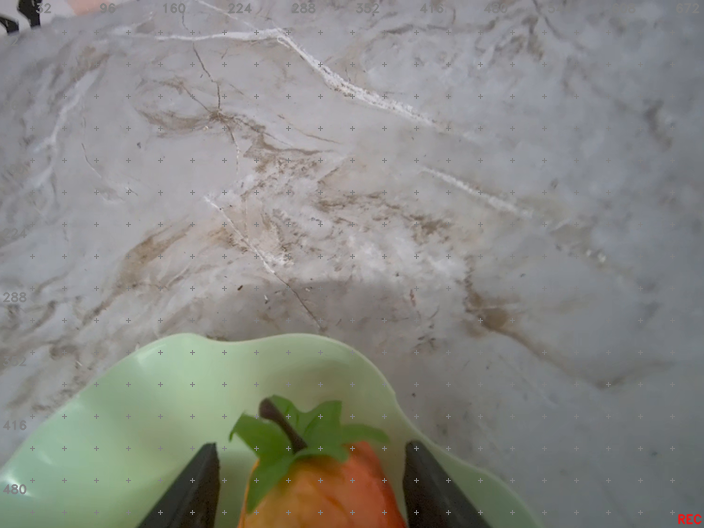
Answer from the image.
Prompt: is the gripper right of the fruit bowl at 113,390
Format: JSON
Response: {"value": true}

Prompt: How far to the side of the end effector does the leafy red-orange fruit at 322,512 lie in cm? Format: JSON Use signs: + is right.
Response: {"right_cm": 0.3}

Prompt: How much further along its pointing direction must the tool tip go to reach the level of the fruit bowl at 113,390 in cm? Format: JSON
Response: {"value_cm": 3.7}

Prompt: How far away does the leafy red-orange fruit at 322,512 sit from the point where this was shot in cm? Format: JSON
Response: {"value_cm": 7.4}

